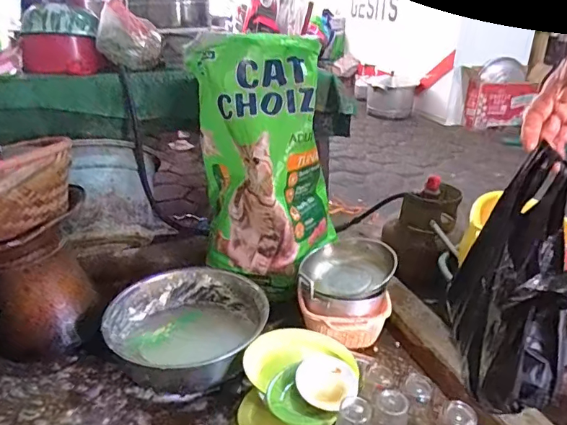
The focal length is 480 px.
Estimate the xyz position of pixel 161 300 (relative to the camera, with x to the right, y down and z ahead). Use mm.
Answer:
(-323, 235, 1267)

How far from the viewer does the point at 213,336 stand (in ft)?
4.117

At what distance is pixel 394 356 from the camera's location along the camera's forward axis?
1.156 metres

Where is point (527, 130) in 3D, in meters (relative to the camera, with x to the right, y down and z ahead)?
(0.244, -0.082, 0.477)

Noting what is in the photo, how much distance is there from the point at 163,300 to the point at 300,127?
582 millimetres

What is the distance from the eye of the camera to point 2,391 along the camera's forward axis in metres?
1.072

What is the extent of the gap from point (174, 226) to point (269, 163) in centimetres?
65.1

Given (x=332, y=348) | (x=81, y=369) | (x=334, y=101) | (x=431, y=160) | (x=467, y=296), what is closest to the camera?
(x=467, y=296)

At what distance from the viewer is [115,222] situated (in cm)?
130.5

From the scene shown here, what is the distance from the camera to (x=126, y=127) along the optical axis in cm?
140.9

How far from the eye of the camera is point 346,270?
1238mm

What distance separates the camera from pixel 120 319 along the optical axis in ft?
3.814

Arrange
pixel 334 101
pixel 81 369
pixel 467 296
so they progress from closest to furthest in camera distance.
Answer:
pixel 467 296
pixel 81 369
pixel 334 101

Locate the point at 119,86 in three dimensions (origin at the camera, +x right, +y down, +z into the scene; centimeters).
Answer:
(-46.9, -35.9, 136.2)

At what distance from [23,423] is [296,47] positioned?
3.340ft

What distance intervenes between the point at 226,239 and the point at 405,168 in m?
1.460

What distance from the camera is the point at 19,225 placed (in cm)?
95.9

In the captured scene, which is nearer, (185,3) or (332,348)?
(332,348)

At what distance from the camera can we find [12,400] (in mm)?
1060

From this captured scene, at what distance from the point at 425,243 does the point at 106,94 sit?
1.012 metres

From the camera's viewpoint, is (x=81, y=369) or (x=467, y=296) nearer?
(x=467, y=296)

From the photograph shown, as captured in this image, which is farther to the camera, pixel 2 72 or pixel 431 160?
pixel 431 160

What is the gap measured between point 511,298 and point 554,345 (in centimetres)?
11.9
